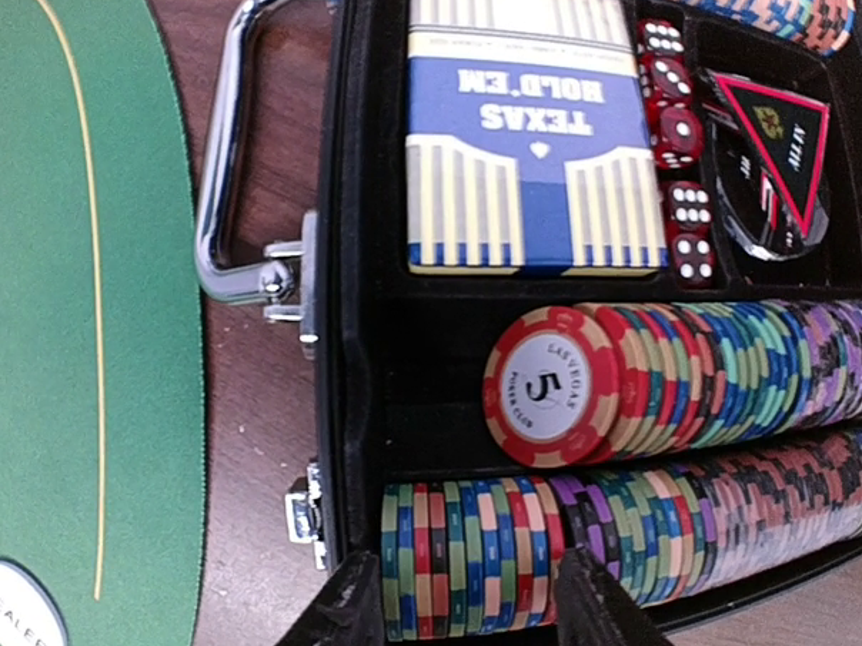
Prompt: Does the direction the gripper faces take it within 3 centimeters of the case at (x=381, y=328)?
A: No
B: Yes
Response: A

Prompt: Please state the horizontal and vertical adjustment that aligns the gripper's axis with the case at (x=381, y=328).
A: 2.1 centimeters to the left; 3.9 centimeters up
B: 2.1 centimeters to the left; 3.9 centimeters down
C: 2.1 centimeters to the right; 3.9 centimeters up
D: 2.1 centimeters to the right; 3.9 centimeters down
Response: A

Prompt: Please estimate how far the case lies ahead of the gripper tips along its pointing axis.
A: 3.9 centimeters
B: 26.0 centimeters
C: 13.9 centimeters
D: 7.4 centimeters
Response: A

